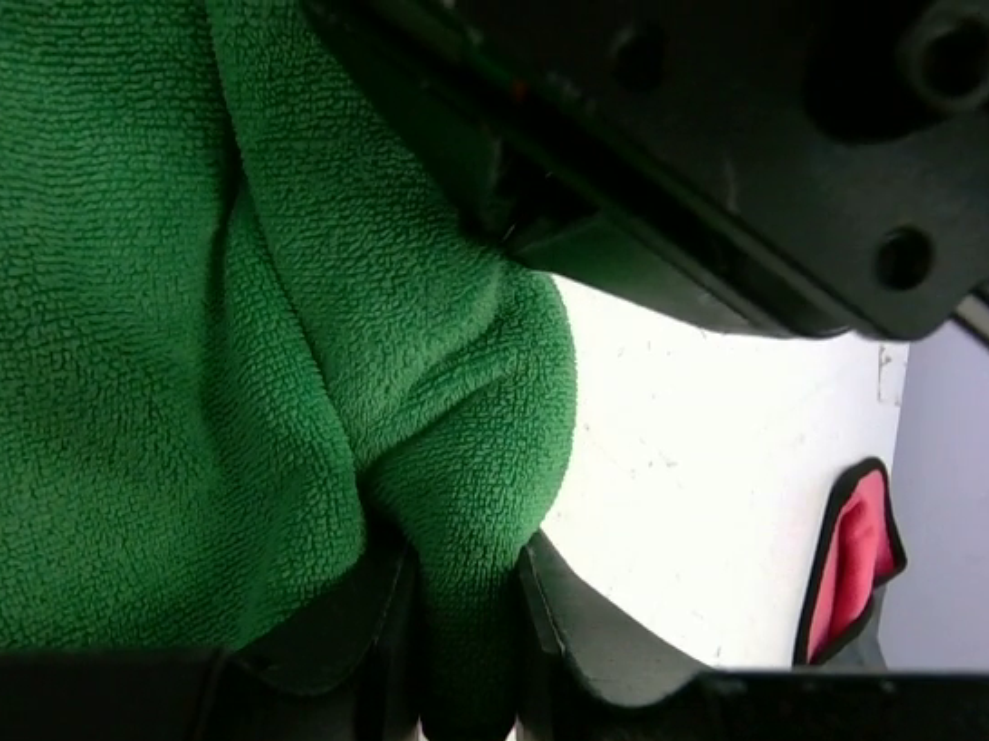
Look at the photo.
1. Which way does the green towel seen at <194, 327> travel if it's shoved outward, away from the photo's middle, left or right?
Left
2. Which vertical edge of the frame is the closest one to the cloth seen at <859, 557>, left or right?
Right
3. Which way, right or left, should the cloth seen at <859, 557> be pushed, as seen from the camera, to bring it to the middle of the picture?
Left
